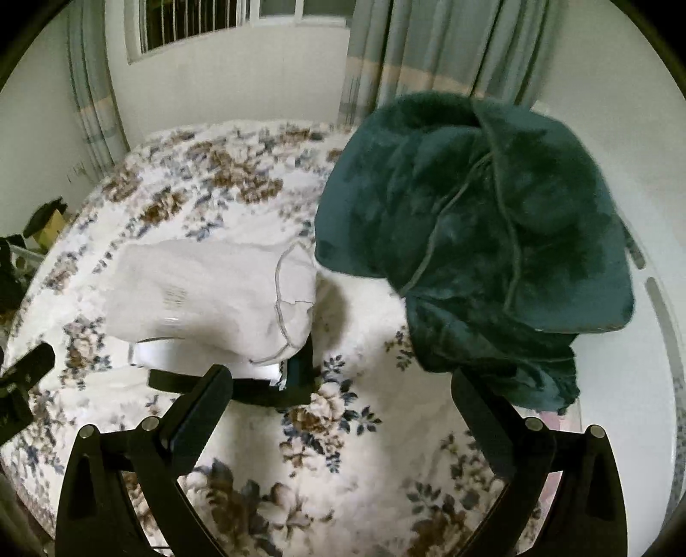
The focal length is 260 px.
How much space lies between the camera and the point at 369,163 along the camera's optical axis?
450 millimetres

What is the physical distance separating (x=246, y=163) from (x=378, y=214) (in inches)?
17.28

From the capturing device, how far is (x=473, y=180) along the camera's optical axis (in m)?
0.424

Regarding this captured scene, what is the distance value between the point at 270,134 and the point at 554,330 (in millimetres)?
925

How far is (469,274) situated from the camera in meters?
0.403

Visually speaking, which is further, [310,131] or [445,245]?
[310,131]

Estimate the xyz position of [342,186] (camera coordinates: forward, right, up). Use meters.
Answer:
(0.444, 0.002, 0.186)

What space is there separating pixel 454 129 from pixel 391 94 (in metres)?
0.619

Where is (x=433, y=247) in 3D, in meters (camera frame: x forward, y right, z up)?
(0.414, 0.153, 0.071)

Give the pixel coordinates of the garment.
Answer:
(206, 295)

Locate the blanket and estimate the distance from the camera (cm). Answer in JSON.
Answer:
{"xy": [471, 223], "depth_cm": 41.5}

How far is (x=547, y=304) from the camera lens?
35.9 centimetres

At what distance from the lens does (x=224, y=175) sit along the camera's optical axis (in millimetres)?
585

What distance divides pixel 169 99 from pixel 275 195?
1.113m

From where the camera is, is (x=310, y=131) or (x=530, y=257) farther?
(x=310, y=131)

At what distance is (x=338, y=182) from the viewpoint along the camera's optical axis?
17.90 inches

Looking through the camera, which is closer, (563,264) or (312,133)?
(563,264)

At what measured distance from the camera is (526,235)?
1.291 feet

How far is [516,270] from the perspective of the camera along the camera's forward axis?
15.42 inches
